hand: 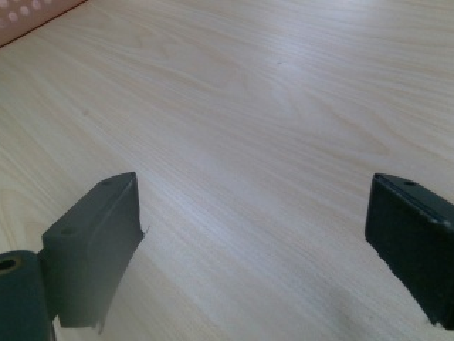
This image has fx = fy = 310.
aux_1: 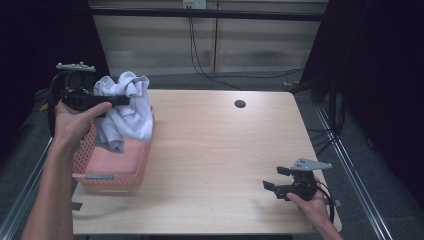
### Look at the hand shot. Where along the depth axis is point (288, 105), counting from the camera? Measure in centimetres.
21.5 cm

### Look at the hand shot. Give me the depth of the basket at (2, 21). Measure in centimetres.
34.3 cm

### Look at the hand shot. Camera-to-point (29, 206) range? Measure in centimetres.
20.0 cm

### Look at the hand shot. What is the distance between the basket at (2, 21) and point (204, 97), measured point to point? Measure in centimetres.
28.3 cm

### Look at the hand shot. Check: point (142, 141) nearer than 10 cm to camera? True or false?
False

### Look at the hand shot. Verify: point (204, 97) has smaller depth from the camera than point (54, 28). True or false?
True

